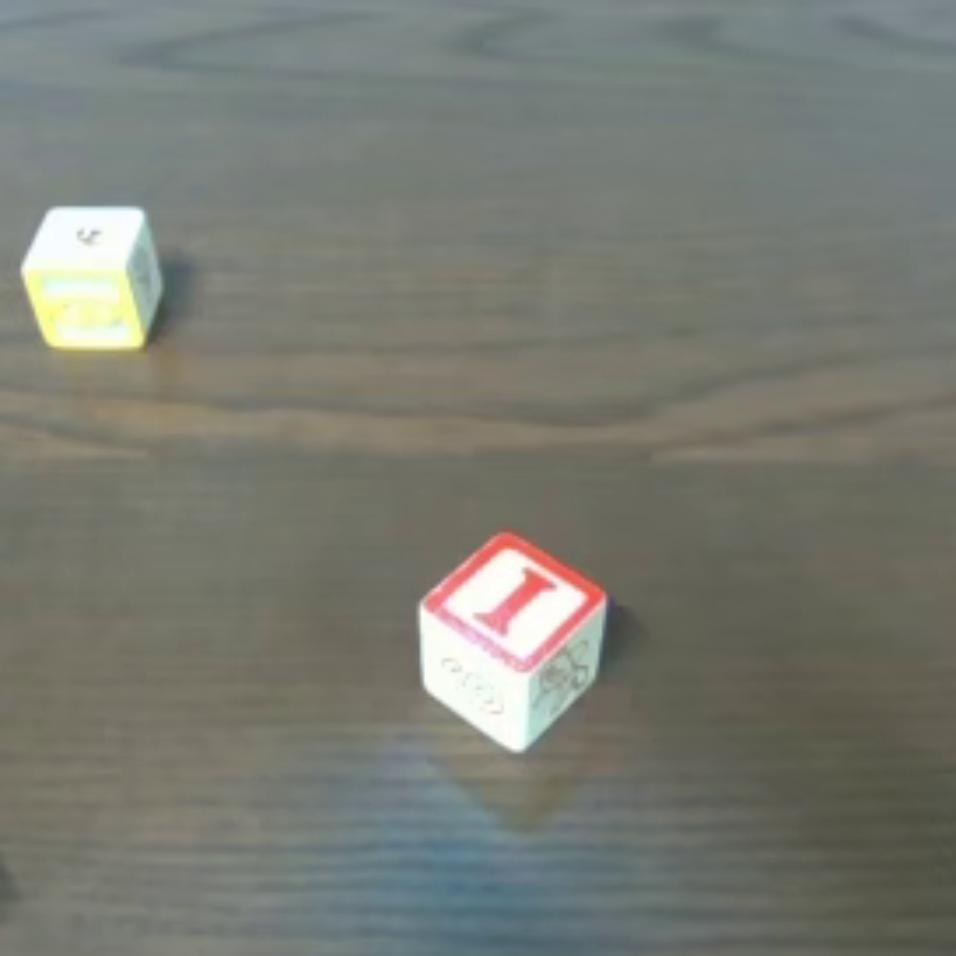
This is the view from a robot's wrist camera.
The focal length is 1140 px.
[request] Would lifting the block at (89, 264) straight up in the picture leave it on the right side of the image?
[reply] no
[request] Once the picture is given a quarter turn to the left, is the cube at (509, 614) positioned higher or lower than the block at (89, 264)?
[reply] higher
